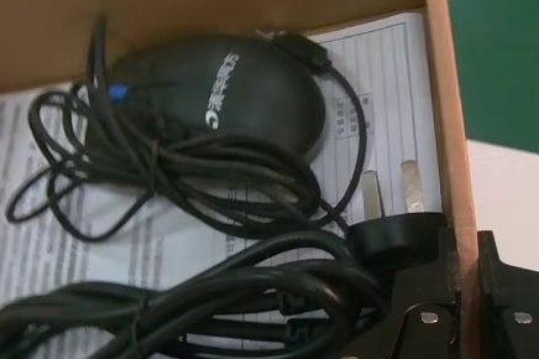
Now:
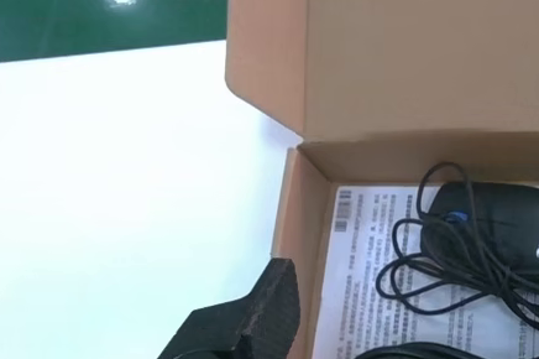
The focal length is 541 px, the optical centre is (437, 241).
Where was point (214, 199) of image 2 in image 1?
hidden
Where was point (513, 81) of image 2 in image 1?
out of view
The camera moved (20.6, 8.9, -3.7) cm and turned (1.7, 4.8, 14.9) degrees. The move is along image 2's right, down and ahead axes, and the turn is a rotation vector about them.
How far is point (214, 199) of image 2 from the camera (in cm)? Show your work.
In image 1: hidden, so can't triangulate
Estimated depth ≈ 39.8 cm
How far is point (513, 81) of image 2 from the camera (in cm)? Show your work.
In image 1: out of view, so can't triangulate
Estimated depth ≈ 28.9 cm
